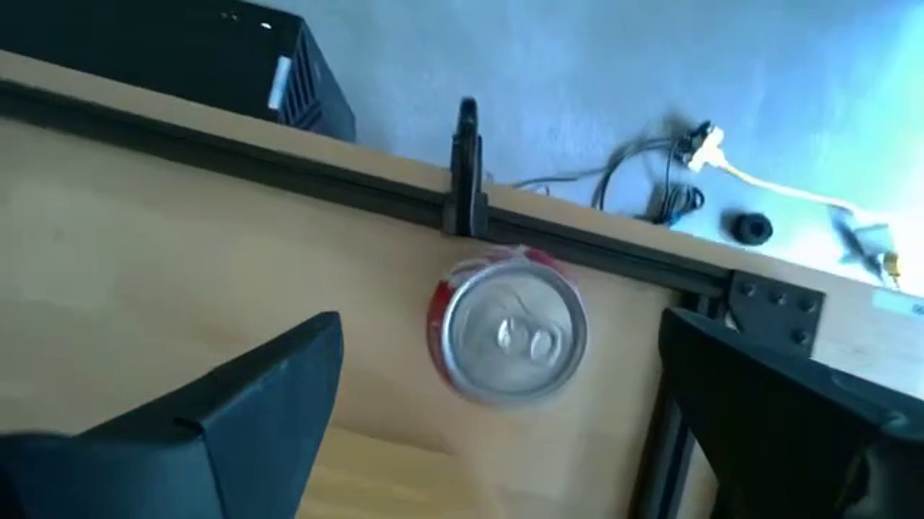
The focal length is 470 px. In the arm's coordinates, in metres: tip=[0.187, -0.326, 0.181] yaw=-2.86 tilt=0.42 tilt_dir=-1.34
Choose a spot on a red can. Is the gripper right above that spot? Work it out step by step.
Red can: pixel (506, 315)
Going straight down, the gripper lands at: (484, 319)
Error right in the image ≈ 0.009 m
Error up in the image ≈ 0.002 m
Image right, in the arm's axes = (cos(yaw), sin(yaw)) = (cos(-2.86), sin(-2.86)) = (-0.961, -0.278)
Image up, in the arm's axes = (-sin(yaw), cos(yaw)) = (0.278, -0.961)
Move = error right · image right + error up · image up = 0.009 · (-0.961, -0.278) + 0.002 · (0.278, -0.961) = (-0.008, -0.004) m
Target = tip + move = (0.187, -0.326) + (-0.008, -0.004) = (0.179, -0.330) m
Distance to move = √((-0.008)² + (-0.004)²) = 0.009 m
Lined up (within 0.02 m)? 0.009 < 0.02, so yes
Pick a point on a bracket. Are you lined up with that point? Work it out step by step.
Bracket: pixel (467, 201)
Going straight down, the gripper lands at: (484, 319)
Error right in the image ≈ -0.003 m
Error up in the image ≈ 0.064 m
Image right, in the arm's axes = (cos(yaw), sin(yaw)) = (cos(-2.86), sin(-2.86)) = (-0.961, -0.278)
Image up, in the arm's axes = (-sin(yaw), cos(yaw)) = (0.278, -0.961)
Move = error right · image right + error up · image up = -0.003 · (-0.961, -0.278) + 0.064 · (0.278, -0.961) = (0.021, -0.061) m
Target = tip + move = (0.187, -0.326) + (0.021, -0.061) = (0.208, -0.387) m
Distance to move = √(0.021² + (-0.061)²) = 0.065 m
Lined up (within 0.02 m)? 0.065 ≥ 0.02, so no
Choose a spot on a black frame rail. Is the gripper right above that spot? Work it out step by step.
Black frame rail: pixel (719, 290)
Going straight down, the gripper lands at: (484, 319)
Error right in the image ≈ 0.154 m
Error up in the image ≈ 0.012 m
Image right, in the arm's axes = (cos(yaw), sin(yaw)) = (cos(-2.86), sin(-2.86)) = (-0.961, -0.278)
Image up, in the arm's axes = (-sin(yaw), cos(yaw)) = (0.278, -0.961)
Move = error right · image right + error up · image up = 0.154 · (-0.961, -0.278) + 0.012 · (0.278, -0.961) = (-0.145, -0.054) m
Target = tip + move = (0.187, -0.326) + (-0.145, -0.054) = (0.042, -0.380) m
Distance to move = √((-0.145)² + (-0.054)²) = 0.155 m
Lined up (within 0.02 m)? 0.155 ≥ 0.02, so no
